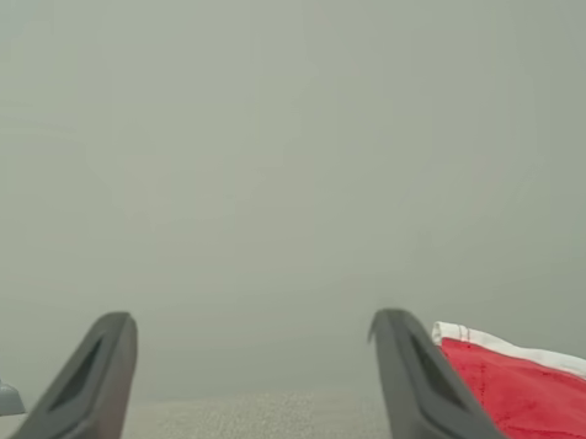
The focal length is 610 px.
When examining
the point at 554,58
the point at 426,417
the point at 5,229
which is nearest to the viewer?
the point at 426,417

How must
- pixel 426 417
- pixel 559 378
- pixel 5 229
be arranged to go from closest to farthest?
pixel 426 417 → pixel 559 378 → pixel 5 229

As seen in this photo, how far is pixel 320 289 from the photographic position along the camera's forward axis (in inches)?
27.58

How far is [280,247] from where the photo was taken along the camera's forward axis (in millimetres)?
693

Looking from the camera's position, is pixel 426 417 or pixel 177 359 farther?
pixel 177 359

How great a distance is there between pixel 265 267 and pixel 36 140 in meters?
0.304

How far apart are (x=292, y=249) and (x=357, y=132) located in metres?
0.146

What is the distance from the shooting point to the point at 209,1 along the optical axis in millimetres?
628

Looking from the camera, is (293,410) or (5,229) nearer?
(293,410)

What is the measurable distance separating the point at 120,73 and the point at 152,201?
14.3 centimetres

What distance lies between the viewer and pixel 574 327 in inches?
26.50

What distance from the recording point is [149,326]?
74.1cm

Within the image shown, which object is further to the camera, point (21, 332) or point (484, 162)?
point (21, 332)

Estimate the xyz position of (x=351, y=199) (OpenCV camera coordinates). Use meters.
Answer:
(0.063, -0.019, 0.666)

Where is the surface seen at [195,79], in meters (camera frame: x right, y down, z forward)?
(-0.102, -0.146, 0.651)

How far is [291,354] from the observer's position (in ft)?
2.395

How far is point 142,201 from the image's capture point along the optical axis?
0.697m

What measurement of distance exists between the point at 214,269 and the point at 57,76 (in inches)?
10.98

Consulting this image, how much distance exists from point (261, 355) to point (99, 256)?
234mm

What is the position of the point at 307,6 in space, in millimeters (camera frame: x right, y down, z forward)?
(14, -205, 618)

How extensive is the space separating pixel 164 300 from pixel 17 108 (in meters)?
0.280

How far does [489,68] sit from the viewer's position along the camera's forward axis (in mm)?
612

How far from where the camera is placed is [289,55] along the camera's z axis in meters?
0.633
